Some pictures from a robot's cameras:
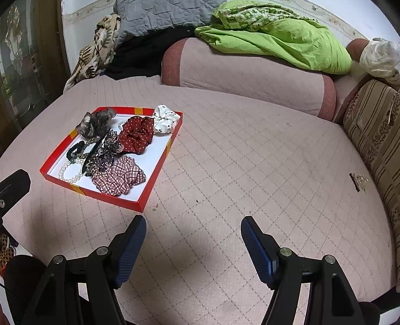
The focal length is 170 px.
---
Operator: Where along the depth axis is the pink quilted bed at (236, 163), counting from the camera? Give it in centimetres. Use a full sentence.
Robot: The depth at the pink quilted bed at (236, 163) is 33.6 centimeters.
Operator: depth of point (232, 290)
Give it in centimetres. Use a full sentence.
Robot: The distance between the camera and point (232, 290) comes out to 16.6 centimeters.
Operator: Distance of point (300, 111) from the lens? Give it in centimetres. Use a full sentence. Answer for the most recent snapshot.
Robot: From where the picture was taken, point (300, 111) is about 60.0 centimeters away.
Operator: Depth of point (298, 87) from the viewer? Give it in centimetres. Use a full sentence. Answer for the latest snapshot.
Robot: From the lens, point (298, 87) is about 54.9 centimeters away.
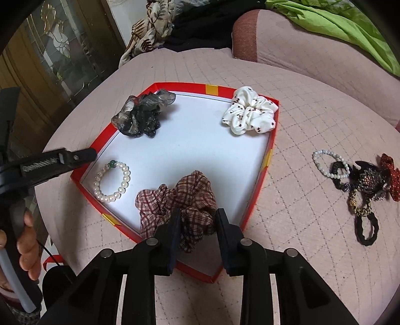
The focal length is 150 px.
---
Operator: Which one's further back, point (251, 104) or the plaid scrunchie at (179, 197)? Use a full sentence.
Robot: Out of point (251, 104) and the plaid scrunchie at (179, 197), the one further from the camera is point (251, 104).
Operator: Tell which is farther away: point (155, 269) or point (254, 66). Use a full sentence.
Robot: In terms of distance to the camera, between point (155, 269) and point (254, 66) the larger belongs to point (254, 66).
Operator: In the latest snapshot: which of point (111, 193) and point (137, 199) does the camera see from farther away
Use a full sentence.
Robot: Of point (111, 193) and point (137, 199), the more distant from the viewpoint is point (111, 193).
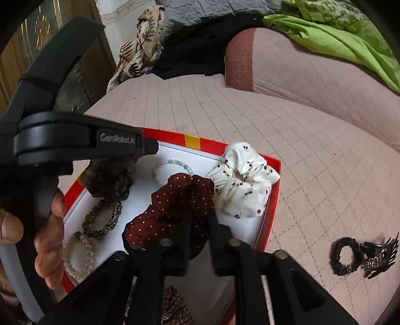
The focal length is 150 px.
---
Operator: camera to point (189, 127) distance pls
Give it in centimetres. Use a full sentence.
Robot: The distance between the camera and point (189, 127) comes out to 28.3 centimeters.
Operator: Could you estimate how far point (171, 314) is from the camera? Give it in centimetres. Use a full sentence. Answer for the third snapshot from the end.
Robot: The depth of point (171, 314) is 13.9 centimeters.
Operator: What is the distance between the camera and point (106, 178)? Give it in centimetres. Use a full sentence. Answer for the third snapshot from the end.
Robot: Point (106, 178) lies at roughly 23.2 centimeters from the camera.
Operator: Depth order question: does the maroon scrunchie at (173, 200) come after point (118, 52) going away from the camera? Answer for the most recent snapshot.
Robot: No
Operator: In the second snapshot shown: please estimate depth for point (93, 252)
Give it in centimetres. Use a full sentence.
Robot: The camera sees point (93, 252) at a depth of 15.5 centimeters.
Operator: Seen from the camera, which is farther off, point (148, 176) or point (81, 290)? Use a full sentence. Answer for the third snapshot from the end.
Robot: Of point (148, 176) and point (81, 290), the more remote from the camera is point (148, 176).
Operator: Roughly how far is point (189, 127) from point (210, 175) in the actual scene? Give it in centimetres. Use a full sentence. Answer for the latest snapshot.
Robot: Measured in 3D, the distance from point (189, 127) to point (210, 175) is 14.8 centimeters.
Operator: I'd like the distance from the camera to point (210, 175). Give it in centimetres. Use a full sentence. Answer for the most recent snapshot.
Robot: From the look of it, point (210, 175) is 16.8 centimeters from the camera.
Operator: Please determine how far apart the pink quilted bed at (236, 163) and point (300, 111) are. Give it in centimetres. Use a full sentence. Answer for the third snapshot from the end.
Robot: The actual distance between the pink quilted bed at (236, 163) and point (300, 111) is close to 50.2 centimeters.
